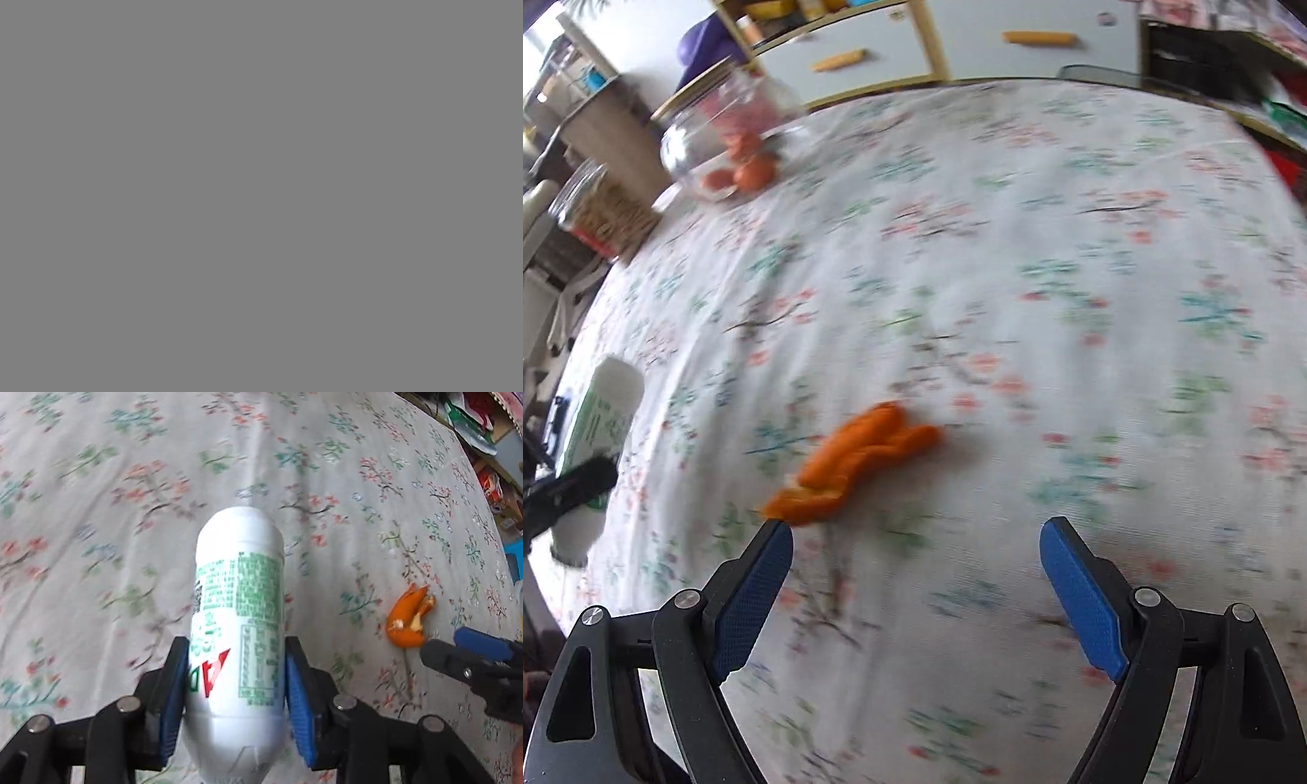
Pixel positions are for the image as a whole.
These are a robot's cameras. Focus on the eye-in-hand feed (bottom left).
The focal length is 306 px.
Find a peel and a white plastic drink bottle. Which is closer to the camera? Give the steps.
Peel: at (409, 617), depth ≈ 19.1 cm
White plastic drink bottle: at (238, 614), depth ≈ 10.2 cm
Comparison: 10.2 < 19.1
Closer to the camera: white plastic drink bottle
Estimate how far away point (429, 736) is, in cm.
5.7
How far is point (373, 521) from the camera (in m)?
0.237
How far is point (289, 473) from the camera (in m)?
0.222
